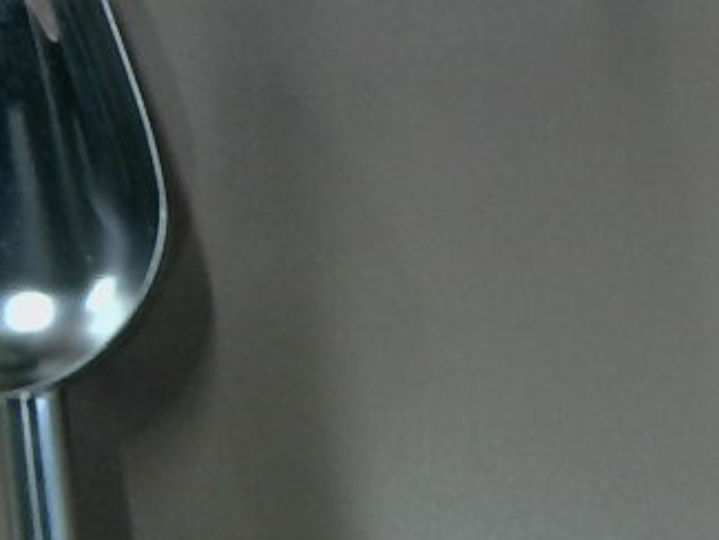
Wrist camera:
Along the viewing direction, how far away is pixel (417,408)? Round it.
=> 28 centimetres
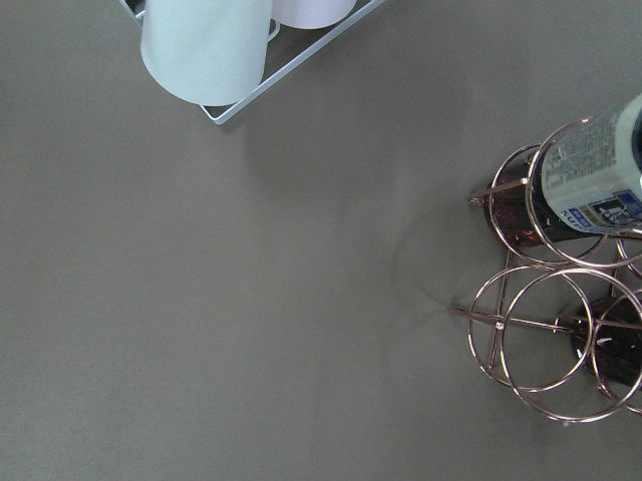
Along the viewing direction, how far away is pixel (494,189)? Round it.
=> 34 centimetres
